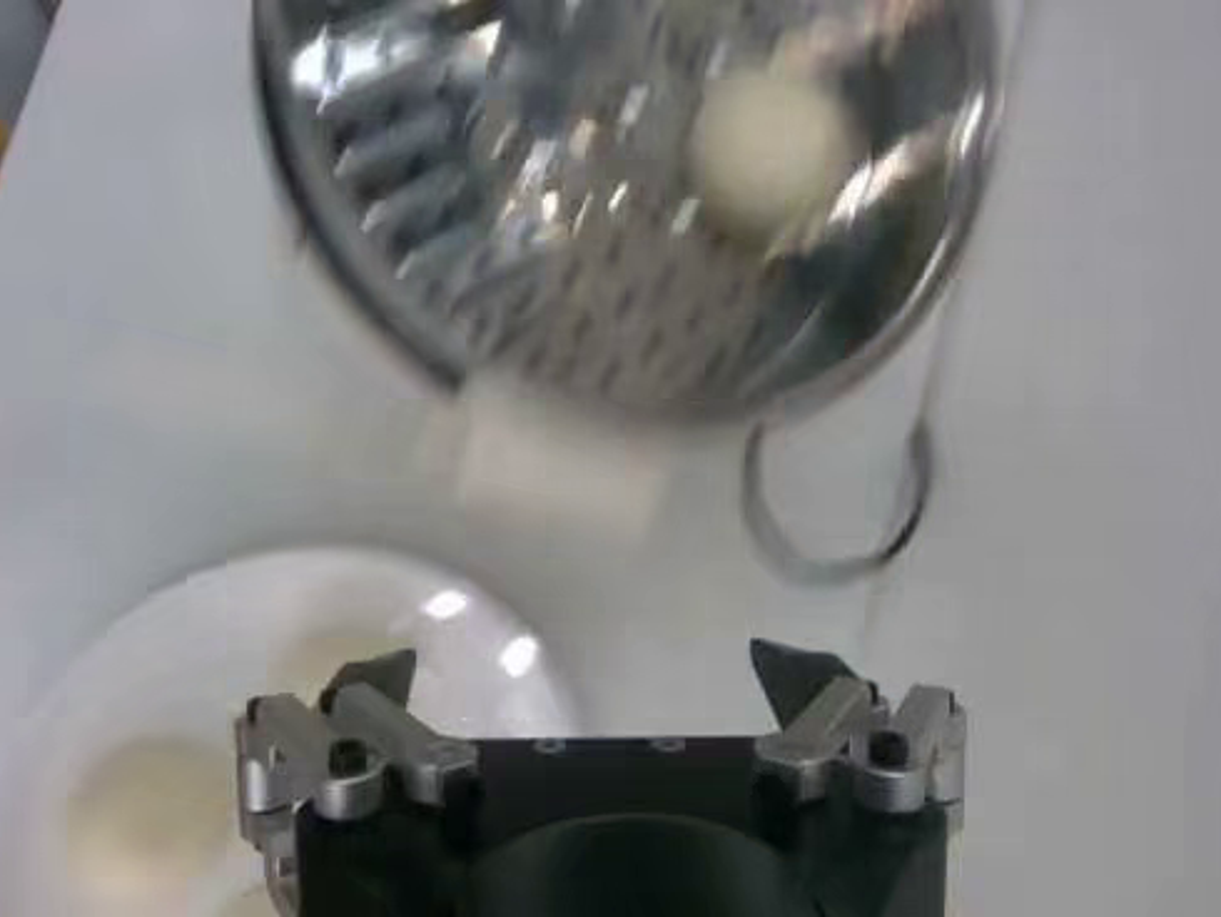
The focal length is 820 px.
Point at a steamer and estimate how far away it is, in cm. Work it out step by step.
Position in the image: (571, 252)
Opposite edges: (347, 289), (940, 289)
Span in pixels = 940 − 347 = 593 px
Real span ≈ 23.8 cm
Depth = focal length × real span ÷ span in pixels = 820 × 23.8 ÷ 593 = 32.9 cm
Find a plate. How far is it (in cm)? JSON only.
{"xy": [175, 676], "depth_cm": 43.0}
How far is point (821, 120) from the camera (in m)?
0.343
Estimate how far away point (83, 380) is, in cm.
42.5
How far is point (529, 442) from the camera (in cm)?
30.0
